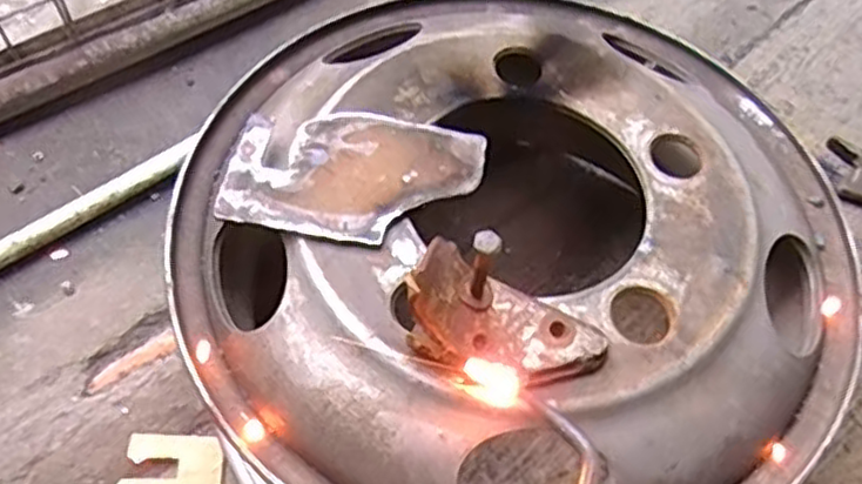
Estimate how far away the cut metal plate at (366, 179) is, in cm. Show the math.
Edge pixels: (233, 147), (474, 190)
Physical size ≈ 14.6 cm
Size in pixels = √((474 − 233)² + (190 − 147)²) = 245 px
Focal length ≈ 800 px
Depth = focal length × physical size / size in pixels = 800 × 14.6 / 245 = 47.7 cm
